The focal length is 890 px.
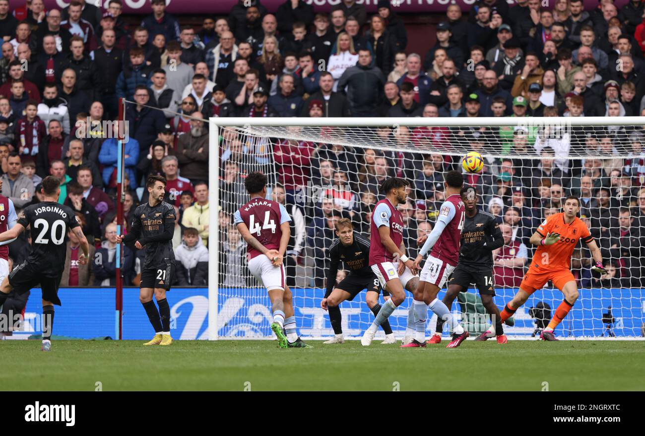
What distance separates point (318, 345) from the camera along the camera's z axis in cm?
1143

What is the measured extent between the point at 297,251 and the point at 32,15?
32.2ft

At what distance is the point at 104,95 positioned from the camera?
18484mm

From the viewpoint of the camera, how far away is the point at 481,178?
50.5 ft

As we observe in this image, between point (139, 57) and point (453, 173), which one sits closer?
point (453, 173)

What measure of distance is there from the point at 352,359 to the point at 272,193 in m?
6.22

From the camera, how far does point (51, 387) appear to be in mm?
6758

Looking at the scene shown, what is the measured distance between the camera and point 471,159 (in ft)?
39.4

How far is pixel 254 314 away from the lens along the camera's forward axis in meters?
14.1

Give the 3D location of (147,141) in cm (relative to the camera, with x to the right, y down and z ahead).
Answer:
(-335, -147, 1702)

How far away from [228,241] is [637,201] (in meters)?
6.83

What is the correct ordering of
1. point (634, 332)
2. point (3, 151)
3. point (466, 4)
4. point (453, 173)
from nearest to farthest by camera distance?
point (453, 173) < point (634, 332) < point (3, 151) < point (466, 4)

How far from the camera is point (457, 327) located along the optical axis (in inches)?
431

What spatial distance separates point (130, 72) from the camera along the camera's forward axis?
1823 cm

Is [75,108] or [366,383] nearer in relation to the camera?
[366,383]

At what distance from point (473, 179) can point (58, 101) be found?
8.38 m

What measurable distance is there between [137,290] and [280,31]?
7601 mm

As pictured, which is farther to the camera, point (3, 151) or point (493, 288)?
point (3, 151)

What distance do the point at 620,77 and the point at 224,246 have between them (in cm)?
851

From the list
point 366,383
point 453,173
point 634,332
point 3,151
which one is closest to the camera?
point 366,383

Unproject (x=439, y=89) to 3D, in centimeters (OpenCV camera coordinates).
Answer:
(223, -245, 1691)

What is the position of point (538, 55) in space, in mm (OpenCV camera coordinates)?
(4365, -3287, 17922)

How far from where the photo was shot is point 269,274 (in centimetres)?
1064
